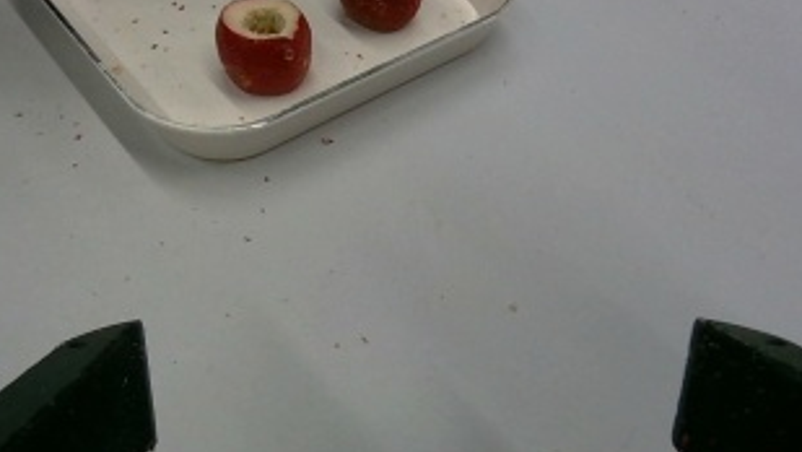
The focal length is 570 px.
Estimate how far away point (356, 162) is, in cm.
18.0
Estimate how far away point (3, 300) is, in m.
0.145
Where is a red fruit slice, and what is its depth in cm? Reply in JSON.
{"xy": [263, 29], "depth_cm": 18.6}
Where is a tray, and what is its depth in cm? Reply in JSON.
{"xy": [141, 29], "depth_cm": 19.9}
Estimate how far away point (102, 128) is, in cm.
17.8
